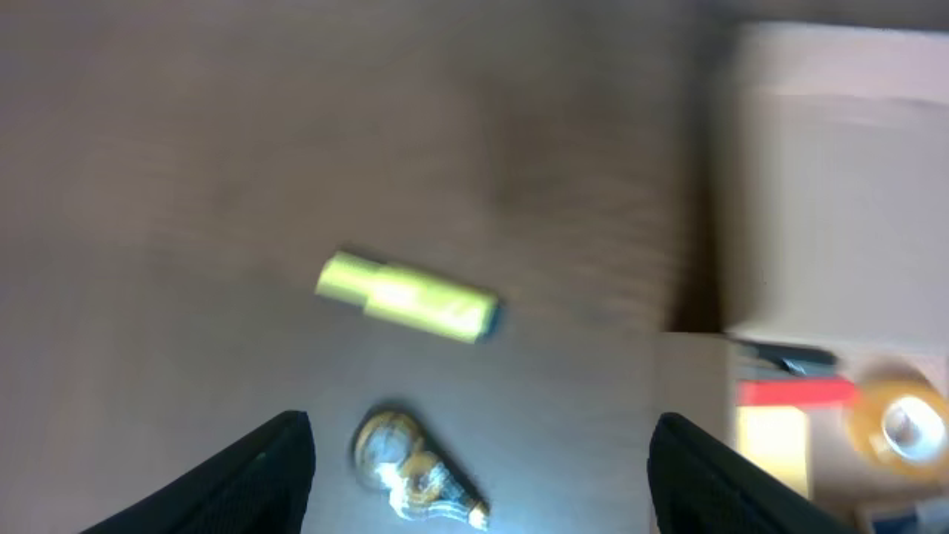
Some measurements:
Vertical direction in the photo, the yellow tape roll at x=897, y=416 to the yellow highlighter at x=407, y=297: up.
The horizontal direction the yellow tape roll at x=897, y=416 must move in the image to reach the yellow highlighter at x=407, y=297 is left.
